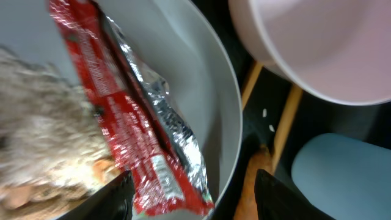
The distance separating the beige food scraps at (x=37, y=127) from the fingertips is 0.084 meters.
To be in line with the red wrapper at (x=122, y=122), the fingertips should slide 0.037 meters to the left.
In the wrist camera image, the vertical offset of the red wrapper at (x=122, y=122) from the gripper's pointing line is 0.021 meters up.
